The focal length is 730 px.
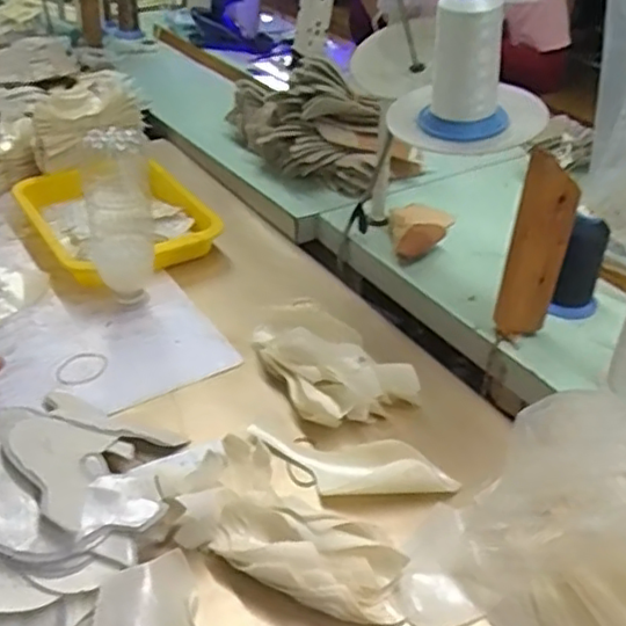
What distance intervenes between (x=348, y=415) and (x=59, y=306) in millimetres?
347

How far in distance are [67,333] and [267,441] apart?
26.0cm

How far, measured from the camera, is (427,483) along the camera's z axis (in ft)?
1.944

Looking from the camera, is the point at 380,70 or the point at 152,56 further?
the point at 152,56

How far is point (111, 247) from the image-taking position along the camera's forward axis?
804mm

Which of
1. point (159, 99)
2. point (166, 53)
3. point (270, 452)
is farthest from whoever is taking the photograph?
point (166, 53)

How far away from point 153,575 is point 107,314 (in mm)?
336

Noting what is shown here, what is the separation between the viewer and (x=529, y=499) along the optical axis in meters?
0.513

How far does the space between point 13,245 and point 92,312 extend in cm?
16.6

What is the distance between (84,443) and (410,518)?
0.870 ft

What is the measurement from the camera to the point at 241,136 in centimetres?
102.7

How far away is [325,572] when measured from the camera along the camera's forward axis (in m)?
0.502

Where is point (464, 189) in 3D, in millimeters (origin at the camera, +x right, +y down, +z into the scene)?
(203, -166, 976)

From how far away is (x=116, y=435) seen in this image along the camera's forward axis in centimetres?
60.4

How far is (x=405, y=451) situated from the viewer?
612mm

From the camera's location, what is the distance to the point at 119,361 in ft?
2.350

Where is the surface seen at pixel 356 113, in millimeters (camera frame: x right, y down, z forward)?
(55, -252, 914)

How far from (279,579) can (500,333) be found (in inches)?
13.28

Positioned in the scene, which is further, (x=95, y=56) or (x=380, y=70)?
(x=95, y=56)

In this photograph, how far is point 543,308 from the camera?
70.7 centimetres

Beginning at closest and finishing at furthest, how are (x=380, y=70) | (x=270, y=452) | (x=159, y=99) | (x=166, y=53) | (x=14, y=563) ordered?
(x=14, y=563) → (x=270, y=452) → (x=380, y=70) → (x=159, y=99) → (x=166, y=53)

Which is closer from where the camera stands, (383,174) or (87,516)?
(87,516)

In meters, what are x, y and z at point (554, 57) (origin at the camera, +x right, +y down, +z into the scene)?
(0.428, -0.453, 1.281)
